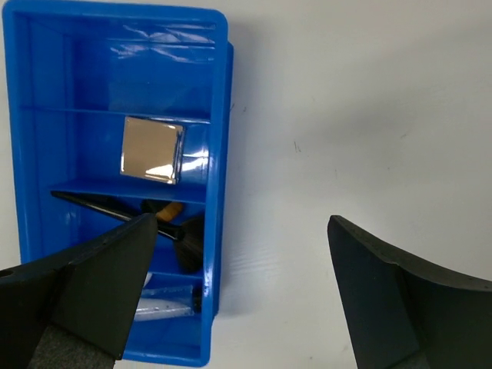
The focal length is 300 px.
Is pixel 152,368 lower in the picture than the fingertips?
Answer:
yes
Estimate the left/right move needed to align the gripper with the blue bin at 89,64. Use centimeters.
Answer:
left by 18.3
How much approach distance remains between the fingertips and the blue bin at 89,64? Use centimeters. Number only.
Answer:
24.0
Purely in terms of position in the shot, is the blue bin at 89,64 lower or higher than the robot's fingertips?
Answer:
higher
